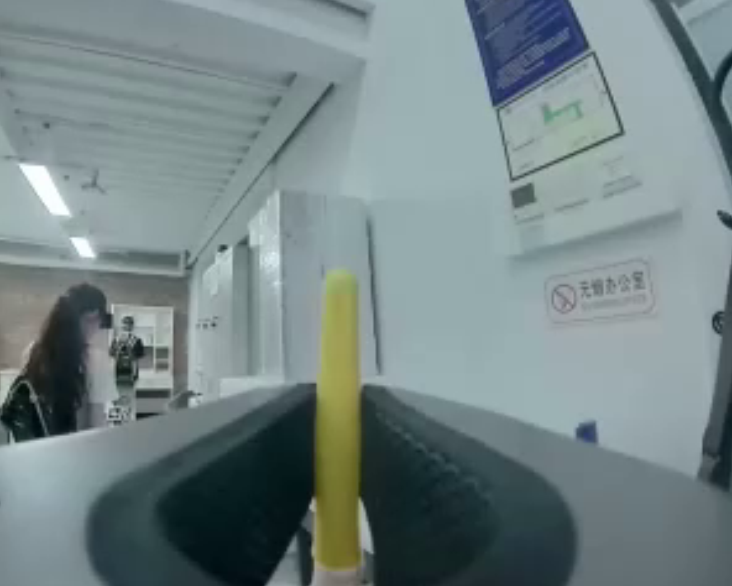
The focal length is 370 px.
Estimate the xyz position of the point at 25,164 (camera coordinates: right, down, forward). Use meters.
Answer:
(-2.828, -0.917, 2.290)

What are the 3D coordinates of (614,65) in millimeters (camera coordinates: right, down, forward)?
(535, -448, 609)

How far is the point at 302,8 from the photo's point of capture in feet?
4.387

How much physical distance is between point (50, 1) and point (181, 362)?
5511 millimetres

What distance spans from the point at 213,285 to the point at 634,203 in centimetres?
183.7

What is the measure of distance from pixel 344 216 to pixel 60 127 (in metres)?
2.497

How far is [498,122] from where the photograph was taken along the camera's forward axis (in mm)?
887

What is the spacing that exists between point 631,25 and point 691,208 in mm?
401

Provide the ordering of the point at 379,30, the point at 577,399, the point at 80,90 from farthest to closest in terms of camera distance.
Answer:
the point at 80,90 > the point at 379,30 > the point at 577,399

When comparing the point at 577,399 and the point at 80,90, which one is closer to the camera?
the point at 577,399

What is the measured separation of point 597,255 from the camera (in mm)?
742

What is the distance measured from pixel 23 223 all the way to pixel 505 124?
18.424 feet

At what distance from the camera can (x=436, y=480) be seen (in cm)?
8.0

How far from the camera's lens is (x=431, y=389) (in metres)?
1.171

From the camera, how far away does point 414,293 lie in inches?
49.02

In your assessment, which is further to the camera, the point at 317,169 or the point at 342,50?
the point at 317,169

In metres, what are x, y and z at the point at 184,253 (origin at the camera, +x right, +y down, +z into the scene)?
(-2.999, -0.570, 5.777)

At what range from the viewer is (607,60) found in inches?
24.37

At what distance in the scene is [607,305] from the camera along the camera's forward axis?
727 mm

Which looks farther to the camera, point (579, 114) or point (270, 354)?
point (270, 354)

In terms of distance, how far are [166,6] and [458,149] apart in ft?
4.061

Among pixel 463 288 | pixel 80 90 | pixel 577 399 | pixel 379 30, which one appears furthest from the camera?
pixel 80 90

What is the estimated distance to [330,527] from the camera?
0.106 metres
